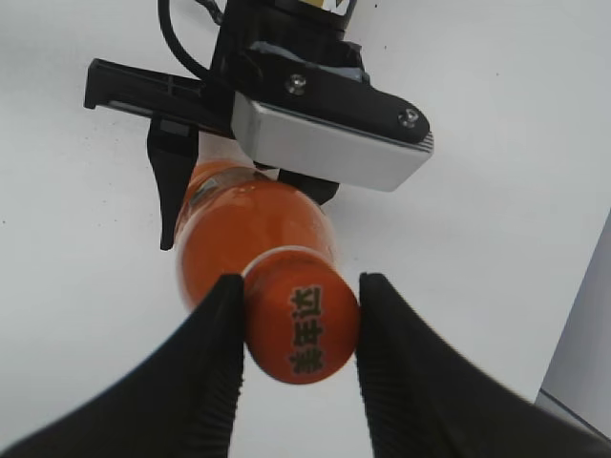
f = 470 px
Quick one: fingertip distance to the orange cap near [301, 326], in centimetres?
Approx. 1.3cm
